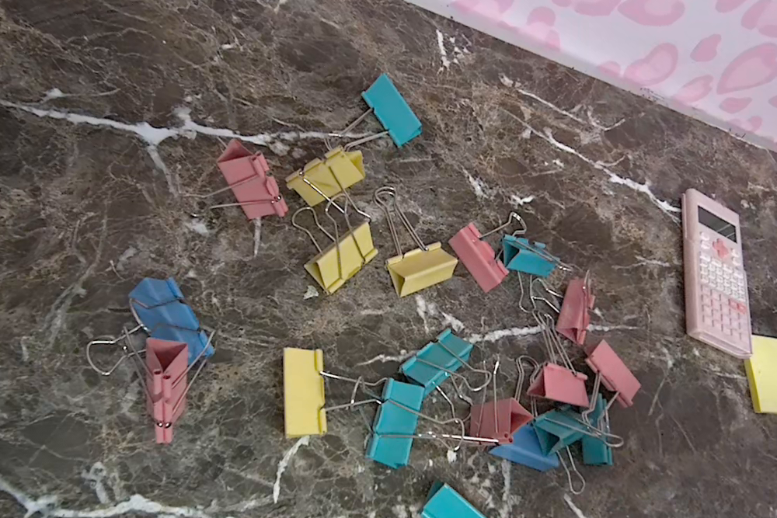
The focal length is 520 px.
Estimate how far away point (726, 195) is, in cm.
62.9
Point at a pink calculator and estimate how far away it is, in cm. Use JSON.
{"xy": [716, 305], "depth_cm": 52.9}
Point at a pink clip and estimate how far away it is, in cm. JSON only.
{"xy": [603, 357], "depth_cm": 44.0}
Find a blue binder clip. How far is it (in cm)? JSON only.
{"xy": [525, 257], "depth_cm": 43.2}
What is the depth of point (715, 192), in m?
0.62
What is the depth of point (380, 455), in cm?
34.2
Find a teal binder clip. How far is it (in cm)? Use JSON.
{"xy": [452, 516], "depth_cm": 34.8}
